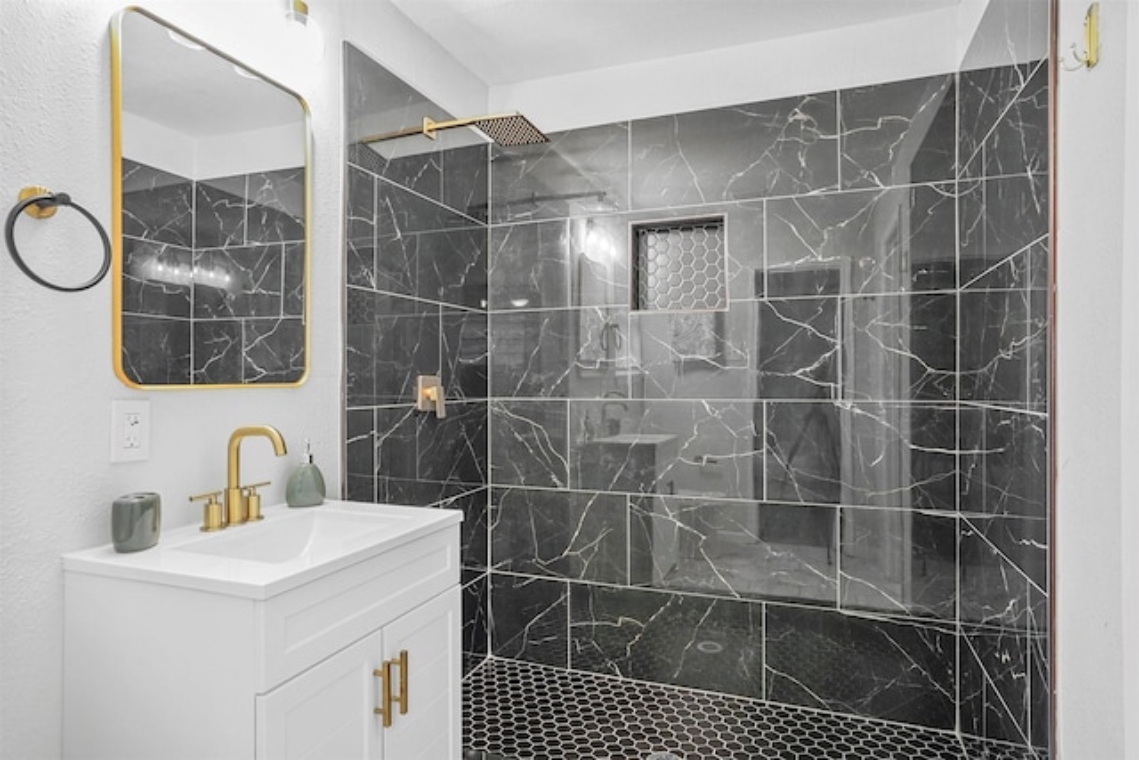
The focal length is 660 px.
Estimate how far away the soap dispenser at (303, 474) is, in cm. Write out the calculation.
Edge pixels: (308, 441), (308, 507)
Actual size ≈ 18.6 cm
Size in pixels = 507 - 441 = 66 px
Depth = focal length * actual size / size in pixels = 660 * 18.6 / 66 = 186.0 cm
